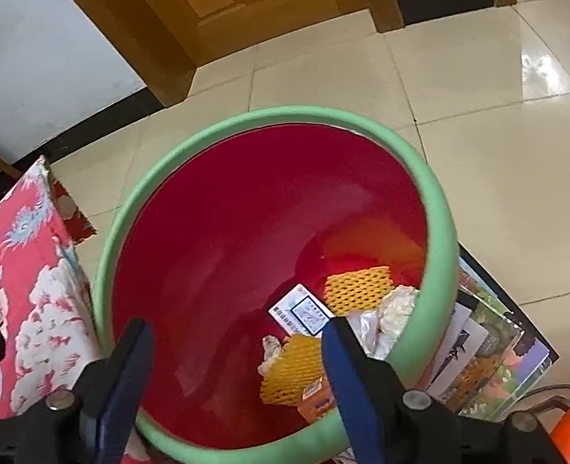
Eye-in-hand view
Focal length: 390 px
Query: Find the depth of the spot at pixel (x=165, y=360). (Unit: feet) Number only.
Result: 1.0
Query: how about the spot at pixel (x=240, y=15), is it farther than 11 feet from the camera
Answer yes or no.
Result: no
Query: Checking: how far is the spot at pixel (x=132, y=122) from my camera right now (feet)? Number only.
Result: 5.1
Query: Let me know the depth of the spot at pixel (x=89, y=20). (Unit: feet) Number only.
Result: 3.7
